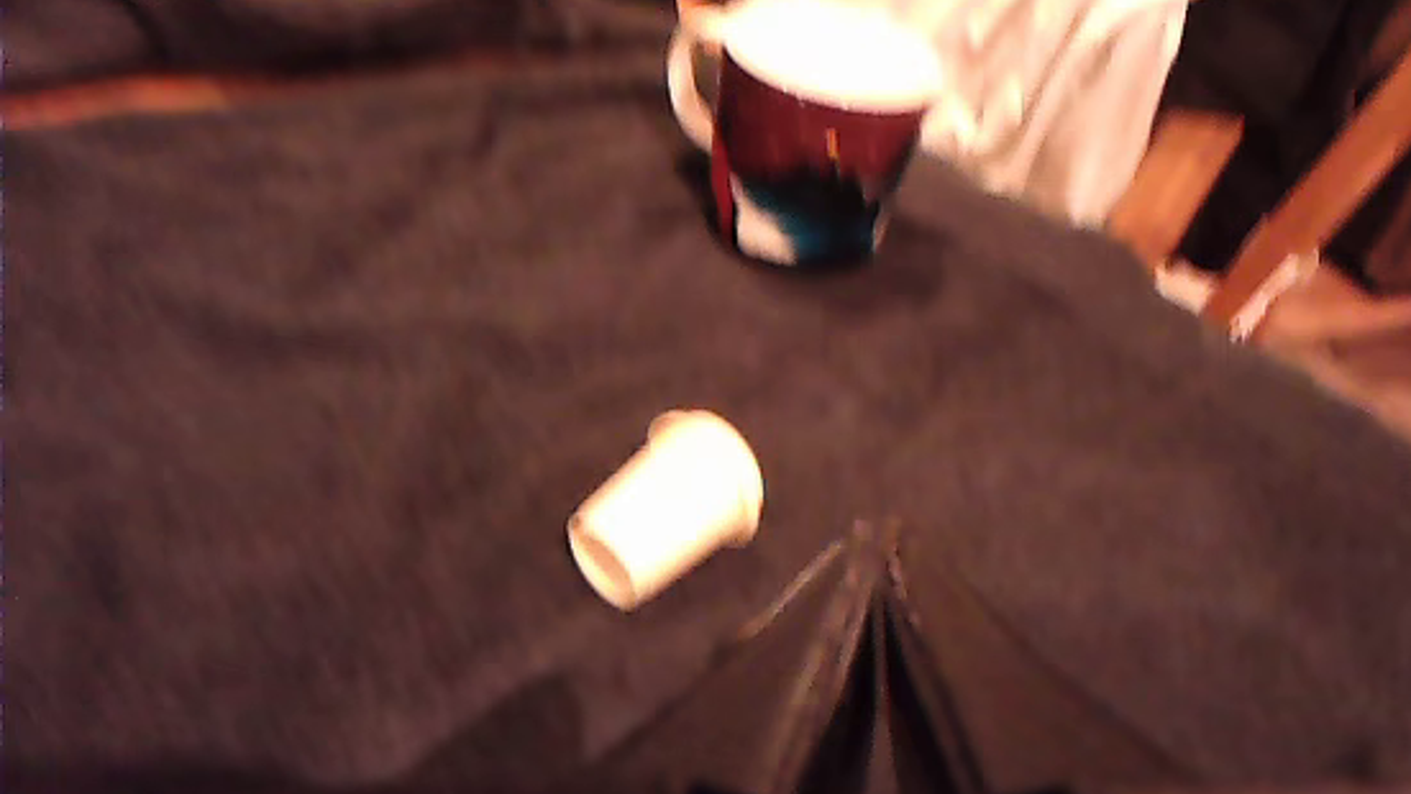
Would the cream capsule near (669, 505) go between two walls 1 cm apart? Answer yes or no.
no
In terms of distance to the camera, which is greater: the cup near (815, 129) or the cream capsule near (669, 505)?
the cup
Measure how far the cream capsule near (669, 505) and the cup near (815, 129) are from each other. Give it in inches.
~6.3 in
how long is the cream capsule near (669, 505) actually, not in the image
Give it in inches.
~2.0 in
